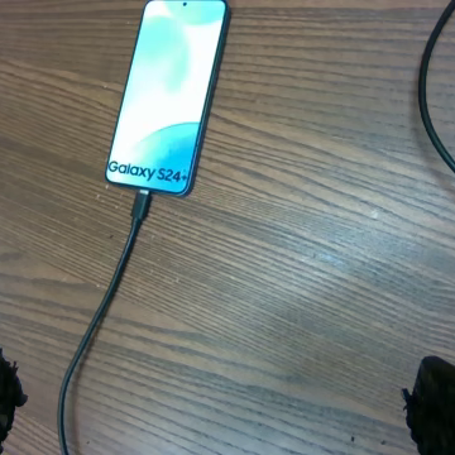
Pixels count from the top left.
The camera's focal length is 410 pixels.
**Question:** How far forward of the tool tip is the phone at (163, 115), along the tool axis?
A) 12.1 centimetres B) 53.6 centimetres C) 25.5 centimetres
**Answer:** C

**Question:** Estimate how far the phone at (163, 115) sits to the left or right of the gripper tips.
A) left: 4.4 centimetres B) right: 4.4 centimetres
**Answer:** A

